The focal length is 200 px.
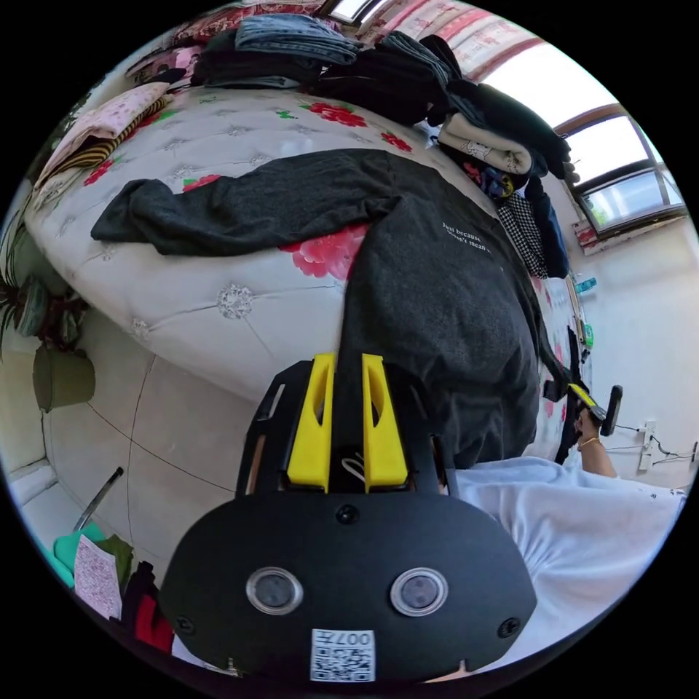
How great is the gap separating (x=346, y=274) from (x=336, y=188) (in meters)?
0.135

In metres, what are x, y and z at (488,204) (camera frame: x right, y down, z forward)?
(0.424, -0.466, 0.449)

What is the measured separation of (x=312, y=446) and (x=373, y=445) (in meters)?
0.022

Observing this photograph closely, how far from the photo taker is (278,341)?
18.6 cm

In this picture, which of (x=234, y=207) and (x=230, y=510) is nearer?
(x=230, y=510)

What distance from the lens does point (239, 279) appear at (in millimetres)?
175

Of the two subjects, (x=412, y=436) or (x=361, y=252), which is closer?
(x=412, y=436)

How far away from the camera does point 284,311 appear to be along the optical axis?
7.48 inches

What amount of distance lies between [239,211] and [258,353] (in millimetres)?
158

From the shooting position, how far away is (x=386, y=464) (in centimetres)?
6.5

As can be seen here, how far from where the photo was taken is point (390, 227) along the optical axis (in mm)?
238

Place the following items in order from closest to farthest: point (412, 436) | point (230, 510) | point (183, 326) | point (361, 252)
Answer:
point (230, 510) < point (412, 436) < point (183, 326) < point (361, 252)

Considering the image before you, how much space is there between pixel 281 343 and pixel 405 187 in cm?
32.3

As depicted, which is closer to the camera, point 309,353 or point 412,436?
point 412,436

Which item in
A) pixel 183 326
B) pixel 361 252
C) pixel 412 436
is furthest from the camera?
pixel 361 252

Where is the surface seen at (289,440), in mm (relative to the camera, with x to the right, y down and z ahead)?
(-24, 32, 71)

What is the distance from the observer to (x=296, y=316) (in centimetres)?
19.4

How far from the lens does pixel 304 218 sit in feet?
0.675

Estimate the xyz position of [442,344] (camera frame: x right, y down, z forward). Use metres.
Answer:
(0.099, -0.012, 0.214)

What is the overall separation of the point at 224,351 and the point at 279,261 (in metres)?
0.106

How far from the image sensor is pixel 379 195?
24.6 cm

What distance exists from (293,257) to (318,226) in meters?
0.052

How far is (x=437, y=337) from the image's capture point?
0.699ft
